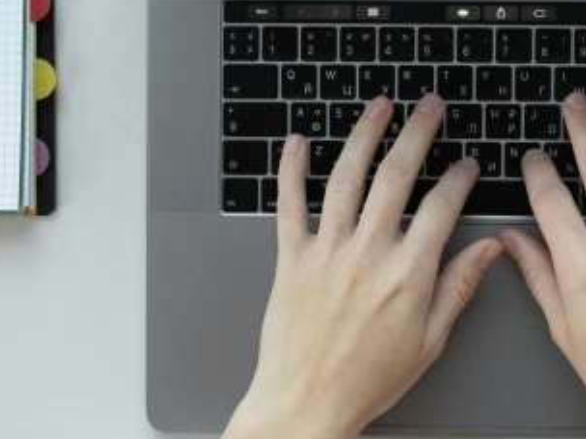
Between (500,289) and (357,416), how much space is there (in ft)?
0.44

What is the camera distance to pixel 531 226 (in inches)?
28.0

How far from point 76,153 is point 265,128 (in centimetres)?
16

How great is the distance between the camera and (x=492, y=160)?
0.72m

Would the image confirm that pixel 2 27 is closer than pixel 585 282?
No

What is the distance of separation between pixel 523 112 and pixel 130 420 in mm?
373

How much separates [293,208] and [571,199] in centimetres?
19

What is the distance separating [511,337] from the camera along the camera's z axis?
28.0 inches

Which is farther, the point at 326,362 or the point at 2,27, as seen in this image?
the point at 2,27

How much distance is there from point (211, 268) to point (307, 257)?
8 centimetres

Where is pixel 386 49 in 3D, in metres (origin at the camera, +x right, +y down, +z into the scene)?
(0.07, -0.12, 0.74)

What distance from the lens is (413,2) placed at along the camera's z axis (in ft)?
2.41

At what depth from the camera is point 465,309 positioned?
0.72 metres

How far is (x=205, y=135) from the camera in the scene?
2.48ft

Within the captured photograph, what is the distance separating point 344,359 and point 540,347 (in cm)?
14

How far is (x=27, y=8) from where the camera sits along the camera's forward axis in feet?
2.68

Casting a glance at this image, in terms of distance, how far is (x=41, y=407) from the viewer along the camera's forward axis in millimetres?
811

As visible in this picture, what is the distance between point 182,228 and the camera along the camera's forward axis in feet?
2.48

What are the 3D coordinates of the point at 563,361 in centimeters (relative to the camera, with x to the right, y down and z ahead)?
(19, 10, 70)

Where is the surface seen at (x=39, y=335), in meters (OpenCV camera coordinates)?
(-0.19, 0.09, 0.82)
